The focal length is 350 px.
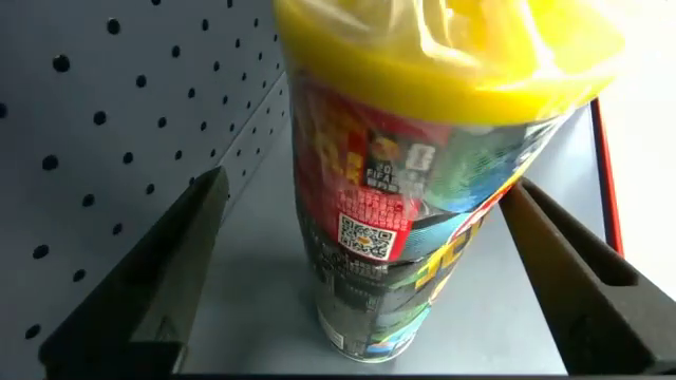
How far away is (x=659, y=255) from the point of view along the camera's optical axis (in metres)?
0.271

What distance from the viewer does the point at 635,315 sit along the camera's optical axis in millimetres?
73

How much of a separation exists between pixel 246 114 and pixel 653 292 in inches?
9.61

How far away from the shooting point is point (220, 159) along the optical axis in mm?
246

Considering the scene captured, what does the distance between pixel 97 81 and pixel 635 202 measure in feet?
1.282

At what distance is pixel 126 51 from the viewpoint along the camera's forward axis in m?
0.147

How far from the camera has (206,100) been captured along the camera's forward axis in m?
0.209

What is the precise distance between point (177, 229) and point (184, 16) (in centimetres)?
12.7

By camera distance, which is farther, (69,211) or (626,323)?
(69,211)

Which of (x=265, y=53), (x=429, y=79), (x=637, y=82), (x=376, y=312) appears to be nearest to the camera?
(x=429, y=79)

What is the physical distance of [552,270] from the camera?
95mm

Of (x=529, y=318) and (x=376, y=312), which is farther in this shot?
(x=529, y=318)

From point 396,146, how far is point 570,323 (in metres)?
0.067

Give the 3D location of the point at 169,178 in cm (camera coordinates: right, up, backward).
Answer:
(-9.6, 1.1, -20.3)

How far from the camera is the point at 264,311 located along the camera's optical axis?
0.776 ft

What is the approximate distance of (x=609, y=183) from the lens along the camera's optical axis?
30.4cm

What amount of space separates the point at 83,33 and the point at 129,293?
0.360 ft

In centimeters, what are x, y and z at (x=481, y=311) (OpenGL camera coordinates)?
(10.0, -7.8, -23.9)

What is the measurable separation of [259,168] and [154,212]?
121 millimetres

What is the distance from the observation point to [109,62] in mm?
143

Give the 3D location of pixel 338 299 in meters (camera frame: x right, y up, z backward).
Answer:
(0.001, -0.039, -0.134)

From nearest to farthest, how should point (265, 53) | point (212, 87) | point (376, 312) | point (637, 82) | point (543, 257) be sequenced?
point (543, 257), point (376, 312), point (212, 87), point (265, 53), point (637, 82)

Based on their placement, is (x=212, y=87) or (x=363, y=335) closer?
(x=363, y=335)
